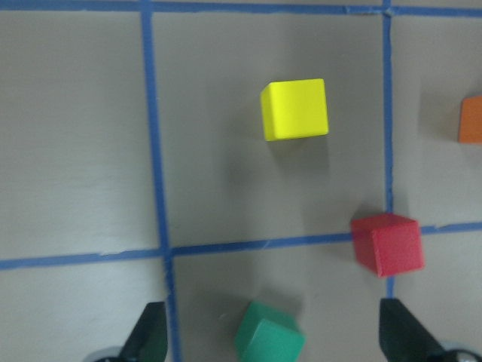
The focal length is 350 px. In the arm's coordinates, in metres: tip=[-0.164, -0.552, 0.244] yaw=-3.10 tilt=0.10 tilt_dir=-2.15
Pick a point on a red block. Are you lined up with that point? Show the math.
Red block: pixel (387, 240)
Spot straight below the gripper: (243, 225)
Error right in the image ≈ 0.146 m
Error up in the image ≈ -0.011 m
Image right, in the arm's axes = (cos(yaw), sin(yaw)) = (cos(-3.10), sin(-3.10)) = (-0.999, -0.042)
Image up, in the arm's axes = (-sin(yaw), cos(yaw)) = (0.042, -0.999)
Move = error right × image right + error up × image up = 0.146 × (-0.999, -0.042) + (-0.011) × (0.042, -0.999) = (-0.146, 0.005) m
New position = tip + move = (-0.164, -0.552) + (-0.146, 0.005) = (-0.310, -0.547) m
Distance to move = √((-0.146)² + 0.005²) = 0.146 m
Lined up (within 0.02 m)? 0.146 ≥ 0.02, so no
